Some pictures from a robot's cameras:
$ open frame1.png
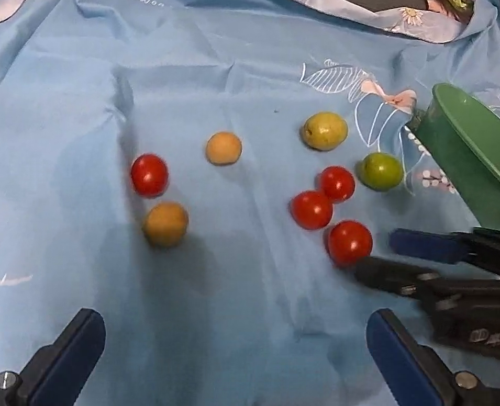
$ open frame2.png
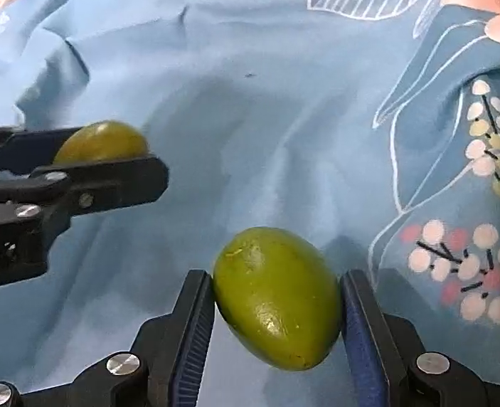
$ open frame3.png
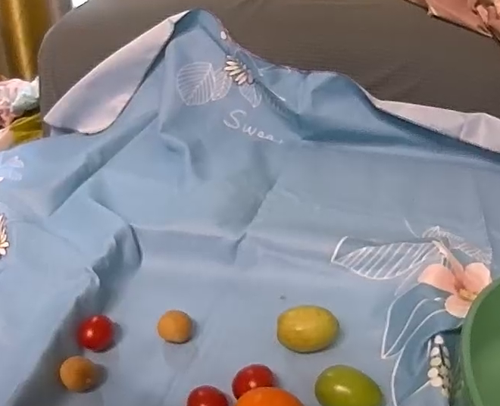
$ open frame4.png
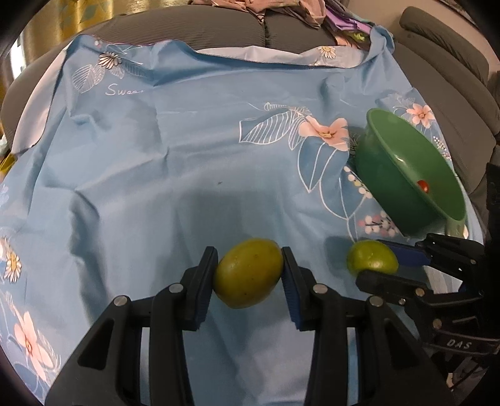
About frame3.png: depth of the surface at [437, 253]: 37.7 cm
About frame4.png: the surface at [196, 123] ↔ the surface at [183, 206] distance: 11.8 cm
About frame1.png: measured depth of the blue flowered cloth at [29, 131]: 19.8 cm
